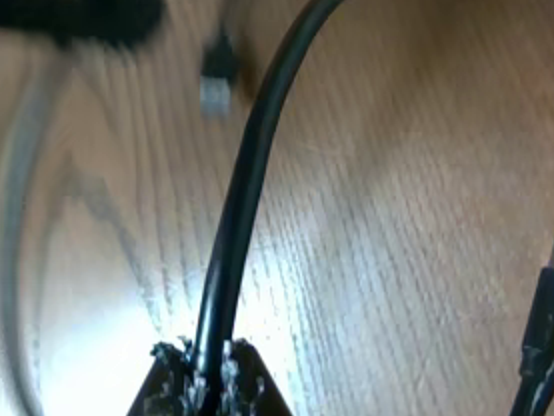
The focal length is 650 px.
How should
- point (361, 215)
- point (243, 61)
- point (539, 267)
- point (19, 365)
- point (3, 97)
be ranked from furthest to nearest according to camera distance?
point (3, 97)
point (19, 365)
point (243, 61)
point (361, 215)
point (539, 267)

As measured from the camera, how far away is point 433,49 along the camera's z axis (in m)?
0.251

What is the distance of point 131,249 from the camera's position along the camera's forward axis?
0.291 meters

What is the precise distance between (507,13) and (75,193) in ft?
0.665

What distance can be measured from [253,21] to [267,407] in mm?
229

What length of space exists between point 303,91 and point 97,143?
106 mm

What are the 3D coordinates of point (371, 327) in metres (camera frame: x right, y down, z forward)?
(0.033, 0.043, 0.246)

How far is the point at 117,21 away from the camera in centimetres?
14.8

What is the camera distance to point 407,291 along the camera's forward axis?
0.798 feet

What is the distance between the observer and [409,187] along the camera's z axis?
24.8 centimetres

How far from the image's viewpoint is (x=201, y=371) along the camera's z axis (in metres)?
0.089

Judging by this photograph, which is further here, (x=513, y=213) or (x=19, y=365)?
(x=19, y=365)

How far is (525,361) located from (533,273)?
0.094ft

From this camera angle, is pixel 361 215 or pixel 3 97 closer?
pixel 361 215

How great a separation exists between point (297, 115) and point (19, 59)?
0.552 feet

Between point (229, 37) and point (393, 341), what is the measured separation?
5.73 inches

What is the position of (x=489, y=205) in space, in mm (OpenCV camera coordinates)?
(73, -1, 237)

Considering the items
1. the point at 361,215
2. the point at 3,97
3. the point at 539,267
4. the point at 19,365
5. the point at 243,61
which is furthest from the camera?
the point at 3,97

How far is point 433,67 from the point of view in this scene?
0.251m

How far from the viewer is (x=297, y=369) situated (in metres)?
0.254

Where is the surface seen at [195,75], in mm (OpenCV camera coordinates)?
(-38, -61, 291)

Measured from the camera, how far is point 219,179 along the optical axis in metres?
0.278

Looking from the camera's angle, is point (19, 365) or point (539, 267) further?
point (19, 365)
